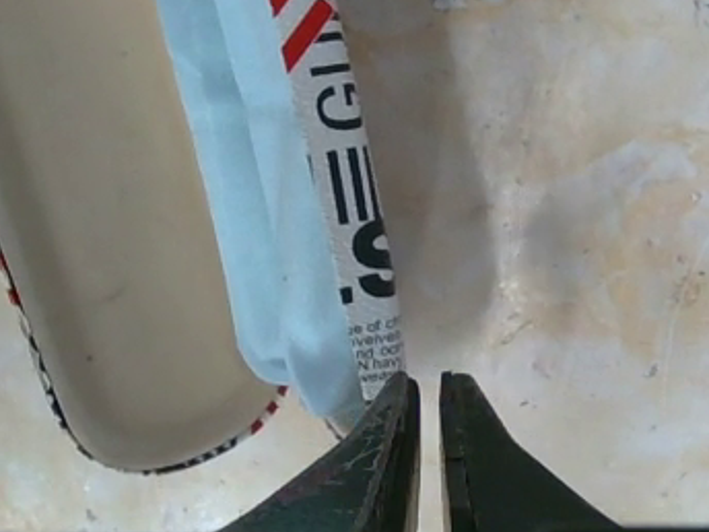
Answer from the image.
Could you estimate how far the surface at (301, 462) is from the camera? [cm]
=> about 23.8 cm
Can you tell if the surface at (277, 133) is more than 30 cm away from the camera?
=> no
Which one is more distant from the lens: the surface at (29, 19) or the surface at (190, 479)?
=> the surface at (190, 479)
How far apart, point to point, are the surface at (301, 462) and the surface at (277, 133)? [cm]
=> about 10.7 cm
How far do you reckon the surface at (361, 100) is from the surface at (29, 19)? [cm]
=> about 8.3 cm
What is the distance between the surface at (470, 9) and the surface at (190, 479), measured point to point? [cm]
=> about 16.3 cm
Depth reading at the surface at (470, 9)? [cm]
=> about 18.5 cm
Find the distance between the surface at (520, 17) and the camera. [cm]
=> about 18.1 cm
